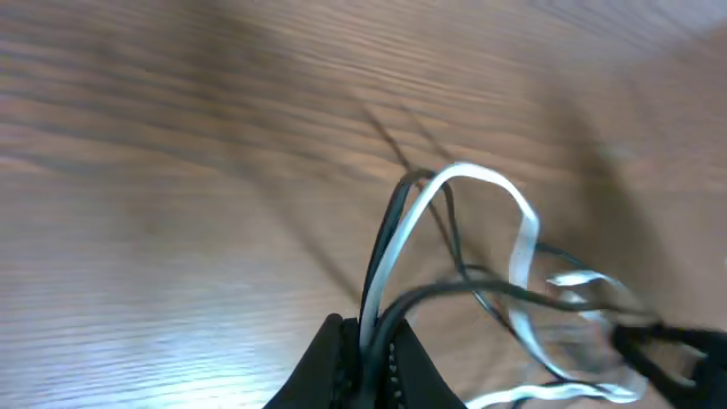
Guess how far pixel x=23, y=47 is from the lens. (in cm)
It's 19.5 cm away.
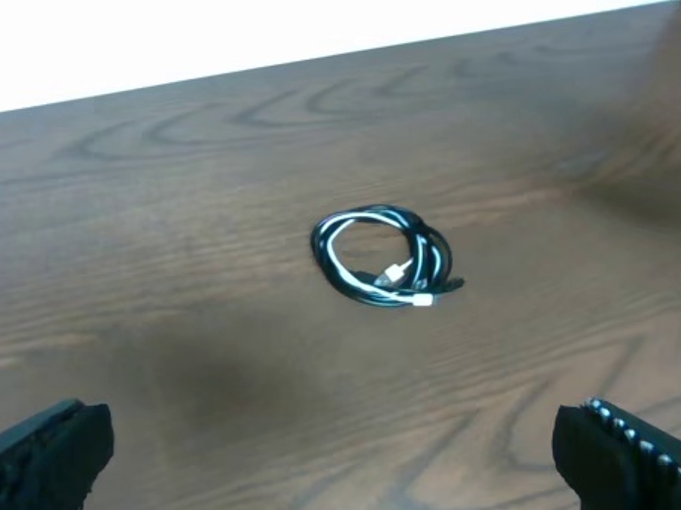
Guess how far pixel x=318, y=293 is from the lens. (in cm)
It's 46.9 cm away.
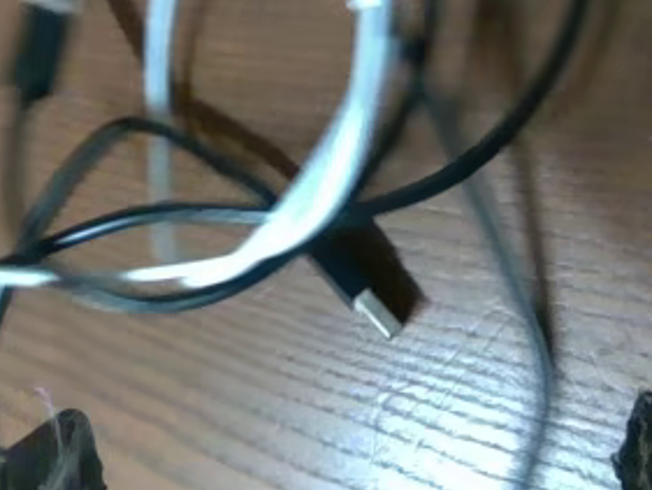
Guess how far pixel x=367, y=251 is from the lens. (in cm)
It's 19.6 cm away.
